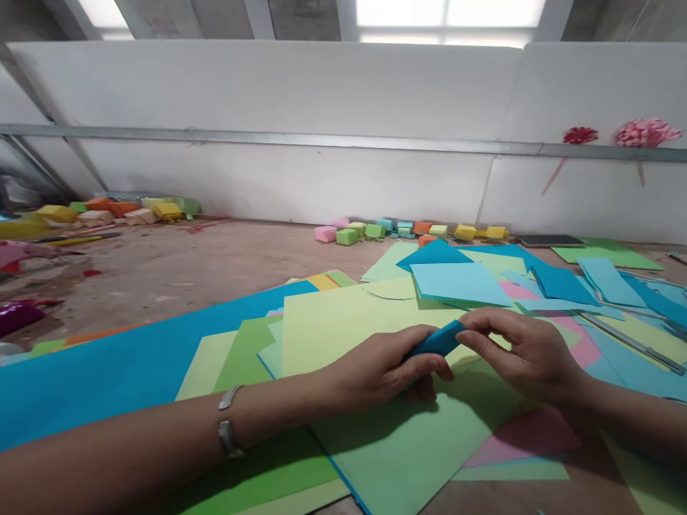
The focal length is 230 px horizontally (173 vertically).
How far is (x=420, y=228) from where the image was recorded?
0.546 meters

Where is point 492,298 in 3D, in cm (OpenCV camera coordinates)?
(23.2, 8.7, 31.2)

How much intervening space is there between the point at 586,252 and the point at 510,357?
54.6cm

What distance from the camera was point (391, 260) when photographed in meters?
0.471

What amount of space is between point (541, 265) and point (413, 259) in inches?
10.85

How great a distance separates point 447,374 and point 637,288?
1.416 ft

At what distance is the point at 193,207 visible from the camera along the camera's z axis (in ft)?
2.753

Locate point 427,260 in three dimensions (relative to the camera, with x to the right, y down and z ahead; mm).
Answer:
(169, 8, 432)

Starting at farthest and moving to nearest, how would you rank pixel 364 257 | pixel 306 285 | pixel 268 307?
pixel 364 257
pixel 306 285
pixel 268 307

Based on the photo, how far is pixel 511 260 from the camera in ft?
1.374

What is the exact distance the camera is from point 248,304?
0.387 metres

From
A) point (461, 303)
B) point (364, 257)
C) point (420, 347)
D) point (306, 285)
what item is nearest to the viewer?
point (420, 347)

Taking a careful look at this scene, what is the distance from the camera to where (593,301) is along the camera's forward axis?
27.6 cm

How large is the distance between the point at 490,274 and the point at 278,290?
14.85 inches

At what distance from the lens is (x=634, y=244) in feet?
1.470

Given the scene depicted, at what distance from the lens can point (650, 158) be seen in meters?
0.323

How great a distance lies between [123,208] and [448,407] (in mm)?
997

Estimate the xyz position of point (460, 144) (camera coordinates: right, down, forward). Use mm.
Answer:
(258, -338, 459)

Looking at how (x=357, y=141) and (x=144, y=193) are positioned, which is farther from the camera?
(x=144, y=193)

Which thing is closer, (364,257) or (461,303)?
(461,303)

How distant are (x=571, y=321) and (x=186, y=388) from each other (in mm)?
469

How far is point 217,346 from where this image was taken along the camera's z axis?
1.050ft

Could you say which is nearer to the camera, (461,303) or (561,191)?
(461,303)
